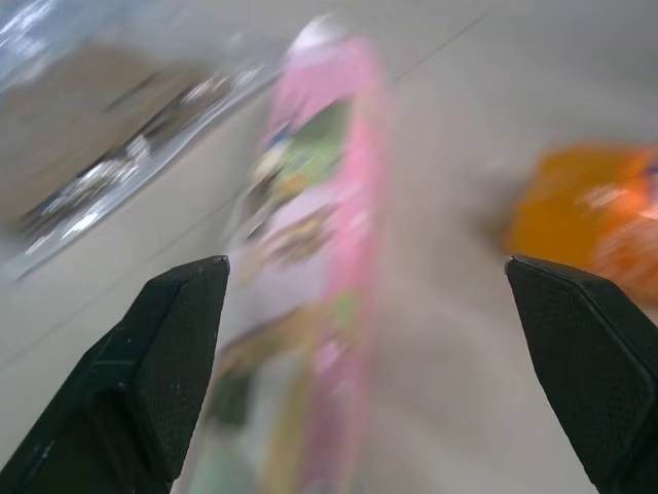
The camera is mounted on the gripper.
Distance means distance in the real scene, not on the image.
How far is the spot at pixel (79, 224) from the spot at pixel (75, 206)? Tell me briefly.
About 0.5 inches.
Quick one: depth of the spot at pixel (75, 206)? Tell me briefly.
10.6 inches or so.
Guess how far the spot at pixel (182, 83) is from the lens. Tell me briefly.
Depth: 11.8 inches.
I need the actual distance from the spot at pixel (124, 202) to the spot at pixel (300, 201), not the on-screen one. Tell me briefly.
The distance is about 6.7 inches.
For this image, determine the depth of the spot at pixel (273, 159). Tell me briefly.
Close to 7.9 inches.
